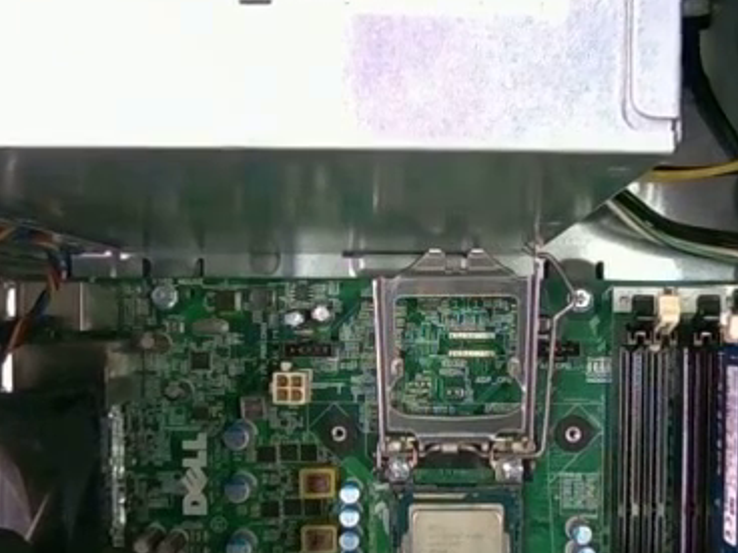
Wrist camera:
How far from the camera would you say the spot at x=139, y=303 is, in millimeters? Roughly 263 mm.
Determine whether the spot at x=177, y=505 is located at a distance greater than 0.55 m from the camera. no
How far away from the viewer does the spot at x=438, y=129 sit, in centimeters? The depth is 12 cm.
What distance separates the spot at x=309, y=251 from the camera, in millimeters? Estimated at 261 mm.
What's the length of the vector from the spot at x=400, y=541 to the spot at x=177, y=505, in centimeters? Roughly 7 cm in a straight line.
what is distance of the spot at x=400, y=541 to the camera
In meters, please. I'd estimate 0.25 m.
